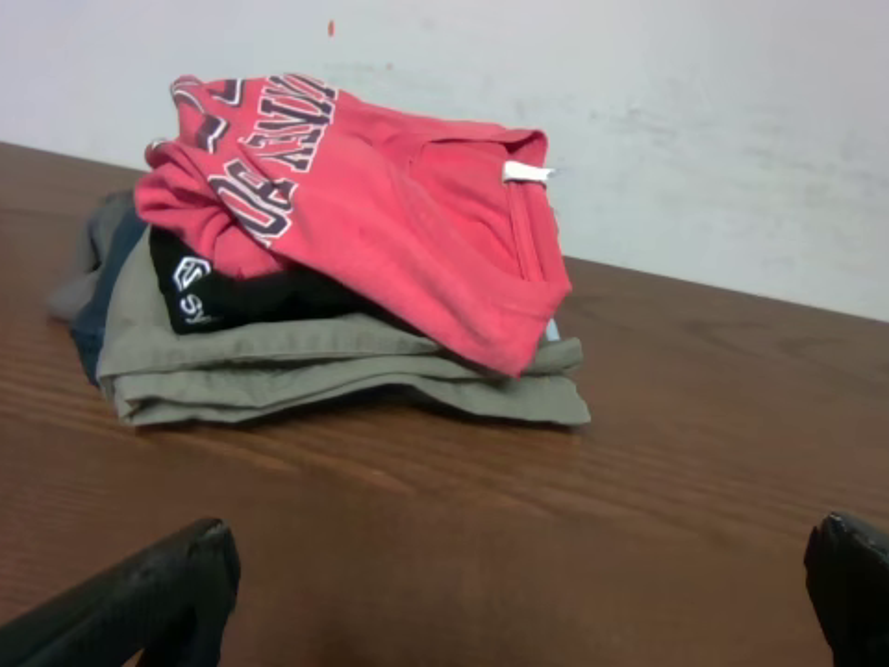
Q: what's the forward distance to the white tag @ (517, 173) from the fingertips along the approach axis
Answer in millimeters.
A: 296 millimeters
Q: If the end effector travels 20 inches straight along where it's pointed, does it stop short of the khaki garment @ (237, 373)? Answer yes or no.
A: no
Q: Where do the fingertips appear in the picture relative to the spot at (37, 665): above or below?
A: above
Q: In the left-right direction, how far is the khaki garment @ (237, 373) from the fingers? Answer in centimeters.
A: 14.8 centimeters left
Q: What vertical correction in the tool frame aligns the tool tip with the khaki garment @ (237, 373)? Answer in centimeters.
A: 8.2 centimeters down
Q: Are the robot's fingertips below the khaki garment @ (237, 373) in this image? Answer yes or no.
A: yes
